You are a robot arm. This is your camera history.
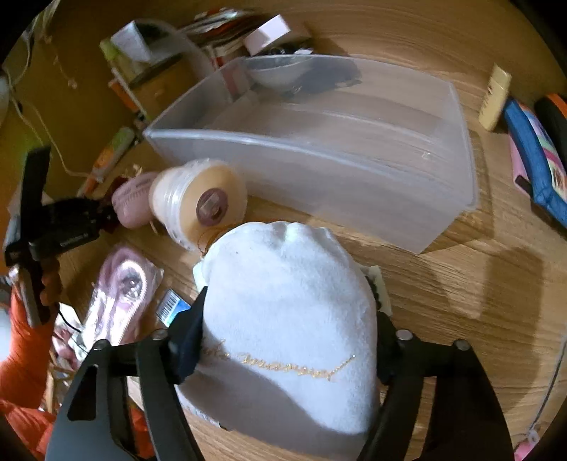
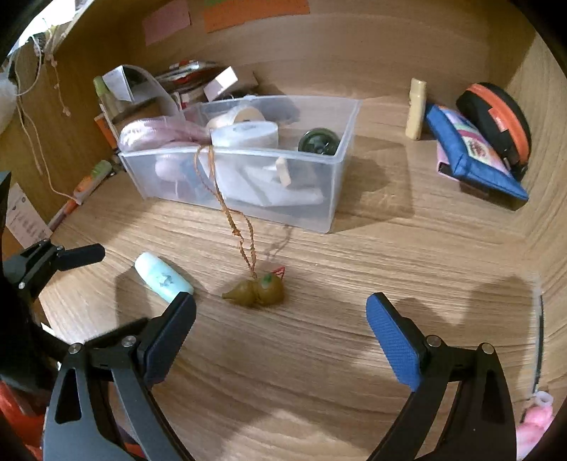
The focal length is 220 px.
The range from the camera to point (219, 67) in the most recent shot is 32.2 centimetres.
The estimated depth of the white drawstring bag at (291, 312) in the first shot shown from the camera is 7.9 centimetres.
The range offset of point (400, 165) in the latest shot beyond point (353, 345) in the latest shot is 12.0 centimetres.
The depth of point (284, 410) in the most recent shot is 9.7 centimetres.
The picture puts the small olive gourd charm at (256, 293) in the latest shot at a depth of 13.9 centimetres.
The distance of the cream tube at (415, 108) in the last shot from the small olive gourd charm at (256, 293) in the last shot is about 33.1 centimetres.
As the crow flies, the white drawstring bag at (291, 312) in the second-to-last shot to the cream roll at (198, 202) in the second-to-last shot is 9.5 centimetres.
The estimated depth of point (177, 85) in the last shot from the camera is 27.6 centimetres.
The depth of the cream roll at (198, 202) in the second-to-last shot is 13.6 centimetres.
